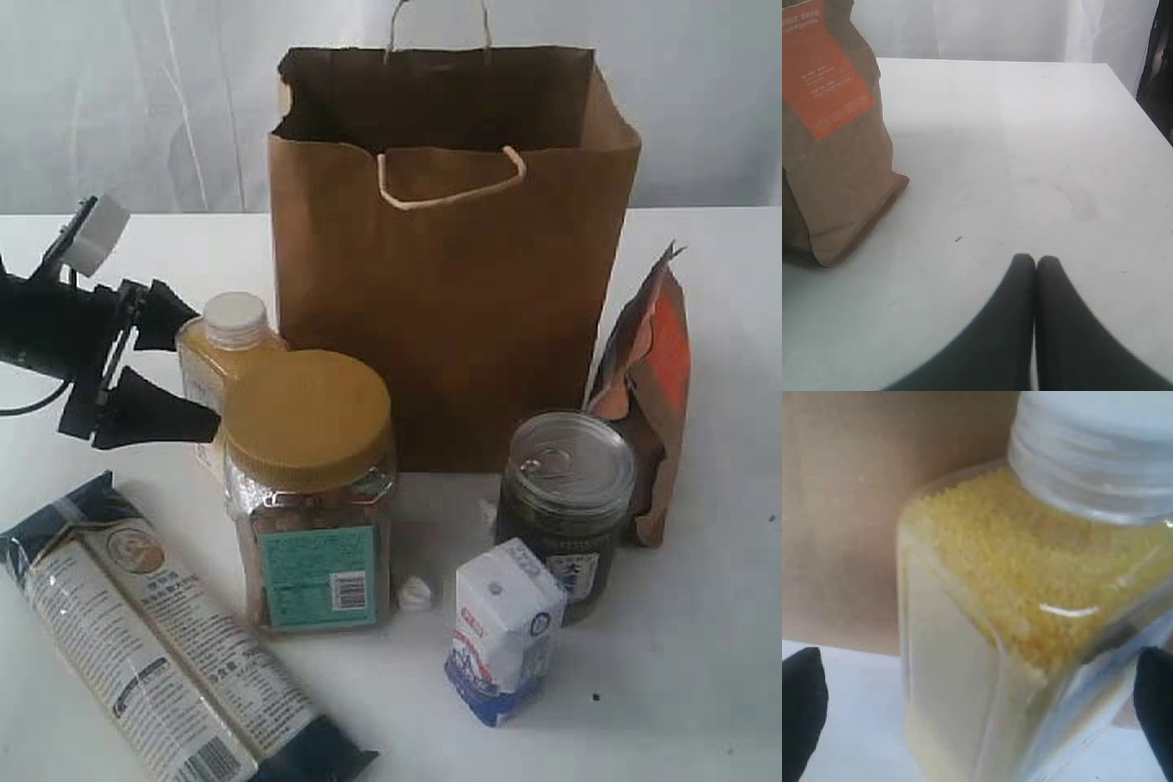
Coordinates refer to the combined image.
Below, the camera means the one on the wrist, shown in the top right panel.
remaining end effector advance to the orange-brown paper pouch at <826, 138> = 17.9 cm.
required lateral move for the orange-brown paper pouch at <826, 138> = Left.
